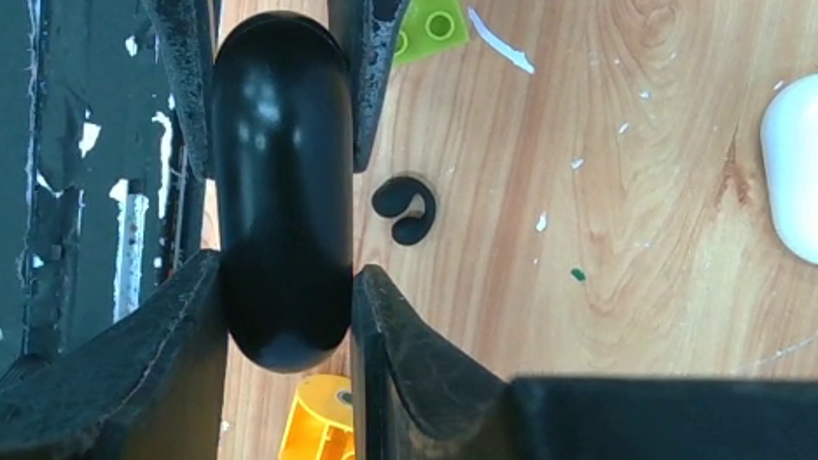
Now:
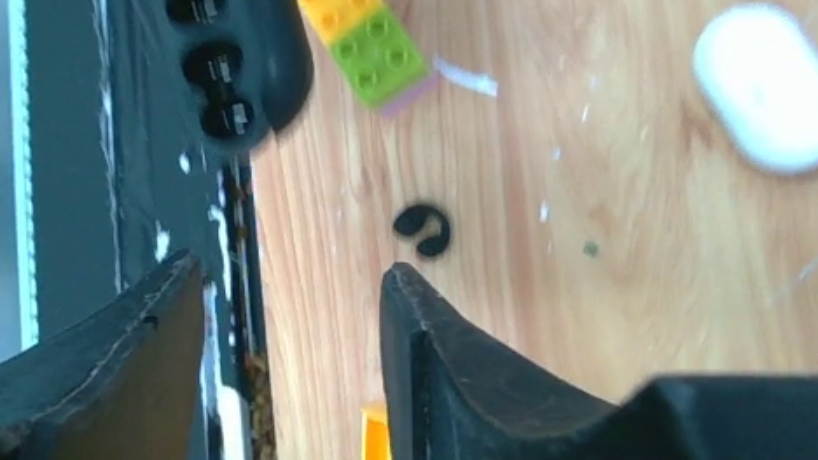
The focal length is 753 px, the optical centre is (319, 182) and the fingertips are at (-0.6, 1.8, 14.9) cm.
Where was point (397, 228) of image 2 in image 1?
[376, 203]
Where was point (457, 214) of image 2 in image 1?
[446, 199]
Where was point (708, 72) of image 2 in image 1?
[777, 135]
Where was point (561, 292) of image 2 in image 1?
[533, 308]
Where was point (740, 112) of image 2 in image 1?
[796, 193]
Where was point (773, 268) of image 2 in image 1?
[753, 340]
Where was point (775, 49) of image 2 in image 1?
out of view
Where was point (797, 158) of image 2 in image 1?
out of view
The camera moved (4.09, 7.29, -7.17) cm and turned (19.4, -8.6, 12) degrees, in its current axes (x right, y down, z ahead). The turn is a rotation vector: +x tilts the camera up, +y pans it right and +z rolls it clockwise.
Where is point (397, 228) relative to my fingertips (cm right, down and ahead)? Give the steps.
Same point in image 1: (376, 203)
Lens distortion: small
With the camera's turn undone = (376, 203) rotated by (-19.4, 8.6, -12) degrees = (532, 447)
Shift in y = 447 - 228 = 219 px
Pixels from centre = 447 - 182 = 265 px
Depth = (focal length * move down - pixels from centre * move ahead) / shift = (753 * 7.29 - 265 * (-7.17)) / 219 = (5489.37 - (-1900.05)) / 219 = 7389.42 / 219 = 33.7 cm
Right of the camera = (x - centre x) * depth / focal length = (397 - 319) * 33.7 / 753 = 3.5 cm
Down from the camera = (y - centre y) * depth / focal length = (228 - 182) * 33.7 / 753 = 2.1 cm
From the fingertips = (right, down, depth) - fingertips = (3.5, 2.1, 33.7) - (-0.6, 1.8, 14.9) = (4.1, 0.3, 18.8) cm
If I closed now, would that point be between the fingertips? no
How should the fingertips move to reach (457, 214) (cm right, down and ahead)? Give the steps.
Same point in image 1: (446, 199)
Lens distortion: small
With the camera's turn undone = (446, 199) rotated by (-19.4, 8.6, -12) degrees = (608, 427)
Shift in y = 427 - 214 = 213 px
Pixels from centre = 427 - 182 = 245 px
Depth = (focal length * move down - pixels from centre * move ahead) / shift = (753 * 7.29 - 245 * (-7.17)) / 213 = (5489.37 - (-1756.65)) / 213 = 7246.02 / 213 = 34.0 cm
Right of the camera = (x - centre x) * depth / focal length = (457 - 319) * 34.0 / 753 = 6.2 cm
Down from the camera = (y - centre y) * depth / focal length = (214 - 182) * 34.0 / 753 = 1.4 cm
From the fingertips = (right, down, depth) - fingertips = (6.2, 1.4, 34.0) - (-0.6, 1.8, 14.9) = (6.8, -0.4, 19.1) cm
If I closed now, would that point be between the fingertips? no
